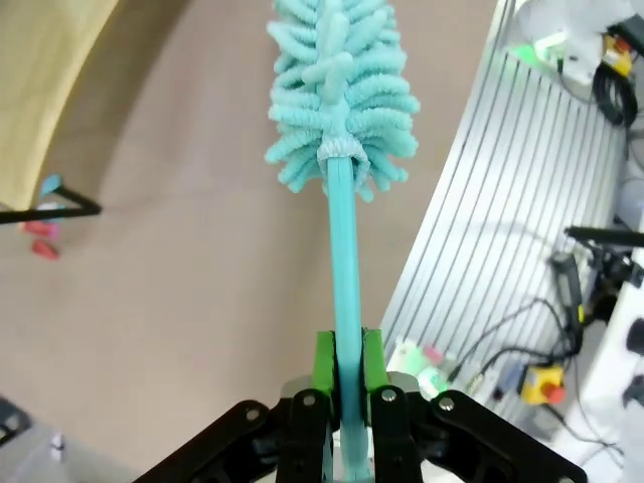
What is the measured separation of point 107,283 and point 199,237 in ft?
0.477

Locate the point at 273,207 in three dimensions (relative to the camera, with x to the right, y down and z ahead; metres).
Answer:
(-0.064, -0.049, 0.436)

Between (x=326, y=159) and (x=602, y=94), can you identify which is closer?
(x=326, y=159)

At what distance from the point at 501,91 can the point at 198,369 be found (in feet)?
2.294

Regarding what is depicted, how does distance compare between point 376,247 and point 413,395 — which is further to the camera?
point 376,247

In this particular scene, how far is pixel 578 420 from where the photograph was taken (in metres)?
0.579

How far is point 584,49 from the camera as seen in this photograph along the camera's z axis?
1.680 feet

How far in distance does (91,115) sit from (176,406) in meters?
0.413

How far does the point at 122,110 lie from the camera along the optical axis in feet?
1.300

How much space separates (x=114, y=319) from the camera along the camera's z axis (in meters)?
0.425

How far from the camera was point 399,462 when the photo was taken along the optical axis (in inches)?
3.07

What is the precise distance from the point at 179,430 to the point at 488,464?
19.52 inches

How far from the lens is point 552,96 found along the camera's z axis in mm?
613

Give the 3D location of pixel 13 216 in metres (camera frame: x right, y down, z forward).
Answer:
(-0.265, -0.027, 0.227)

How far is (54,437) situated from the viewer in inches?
49.91

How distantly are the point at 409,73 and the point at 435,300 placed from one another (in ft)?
1.261

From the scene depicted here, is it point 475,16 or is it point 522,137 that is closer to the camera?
point 475,16

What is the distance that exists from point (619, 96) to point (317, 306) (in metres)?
0.853

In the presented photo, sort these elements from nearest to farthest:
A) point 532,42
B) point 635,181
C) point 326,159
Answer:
1. point 326,159
2. point 532,42
3. point 635,181

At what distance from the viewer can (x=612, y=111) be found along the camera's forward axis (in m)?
0.620

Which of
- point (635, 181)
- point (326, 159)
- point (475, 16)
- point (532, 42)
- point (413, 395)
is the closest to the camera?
point (413, 395)

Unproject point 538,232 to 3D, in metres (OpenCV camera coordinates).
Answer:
(0.421, -0.030, 0.643)

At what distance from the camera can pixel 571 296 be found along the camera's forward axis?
63.2 centimetres
